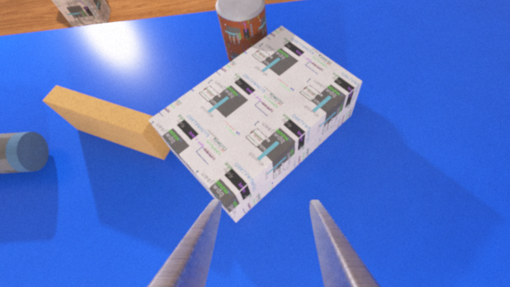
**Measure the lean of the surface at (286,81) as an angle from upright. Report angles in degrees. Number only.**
90

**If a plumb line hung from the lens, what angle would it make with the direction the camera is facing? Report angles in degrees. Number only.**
28

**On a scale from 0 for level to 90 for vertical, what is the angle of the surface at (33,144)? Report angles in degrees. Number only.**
90

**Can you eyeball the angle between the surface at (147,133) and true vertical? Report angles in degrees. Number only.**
1

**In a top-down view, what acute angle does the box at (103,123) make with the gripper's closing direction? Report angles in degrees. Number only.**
21

